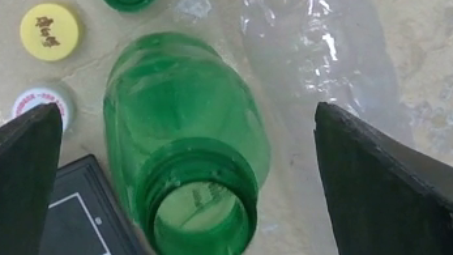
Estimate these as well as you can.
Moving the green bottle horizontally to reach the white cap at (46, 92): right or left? left
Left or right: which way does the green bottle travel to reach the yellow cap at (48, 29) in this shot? left
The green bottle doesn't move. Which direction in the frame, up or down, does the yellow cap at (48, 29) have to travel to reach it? down
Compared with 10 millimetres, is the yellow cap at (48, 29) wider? Yes.
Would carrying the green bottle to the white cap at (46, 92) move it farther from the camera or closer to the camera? farther
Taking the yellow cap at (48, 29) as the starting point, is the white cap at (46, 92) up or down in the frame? down
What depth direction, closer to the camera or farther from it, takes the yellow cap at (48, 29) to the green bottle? closer
